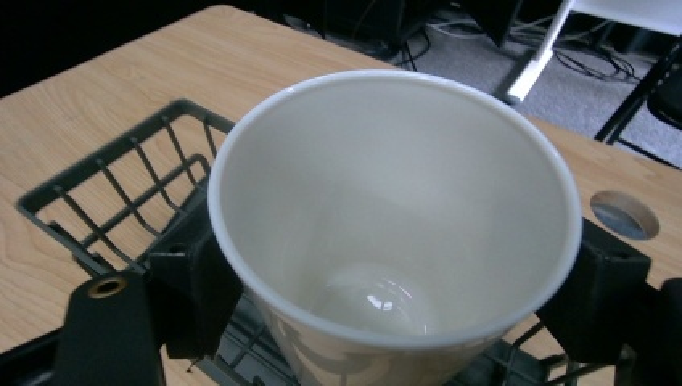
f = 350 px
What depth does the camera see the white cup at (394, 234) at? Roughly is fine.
about 5 in

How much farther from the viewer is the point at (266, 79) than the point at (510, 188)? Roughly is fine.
about 12 in

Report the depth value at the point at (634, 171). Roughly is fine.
about 12 in

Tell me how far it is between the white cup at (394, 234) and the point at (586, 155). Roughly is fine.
about 11 in

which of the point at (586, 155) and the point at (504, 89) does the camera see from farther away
the point at (504, 89)

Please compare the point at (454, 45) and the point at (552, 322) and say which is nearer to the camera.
the point at (552, 322)

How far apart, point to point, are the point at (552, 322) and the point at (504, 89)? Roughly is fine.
about 61 in

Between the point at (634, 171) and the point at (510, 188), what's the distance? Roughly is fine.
about 13 in

